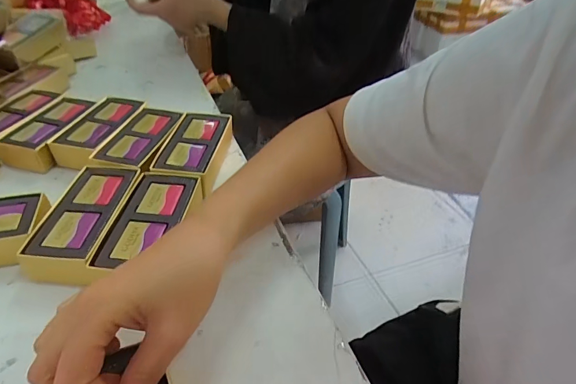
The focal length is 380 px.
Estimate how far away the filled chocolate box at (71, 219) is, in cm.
32.7
